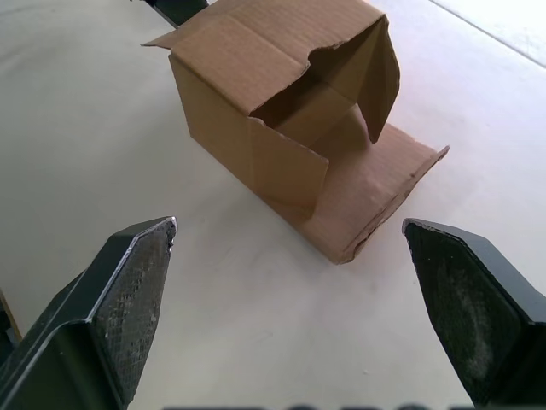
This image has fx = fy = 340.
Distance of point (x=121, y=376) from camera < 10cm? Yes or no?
Yes
